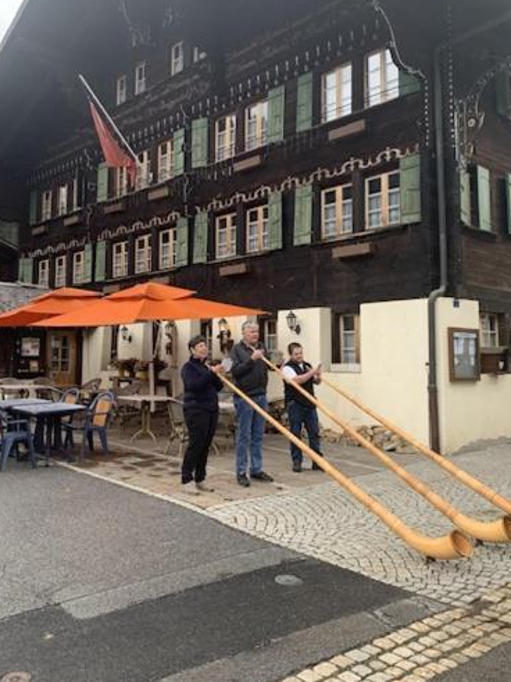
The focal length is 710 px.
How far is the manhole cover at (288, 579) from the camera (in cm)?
496.9
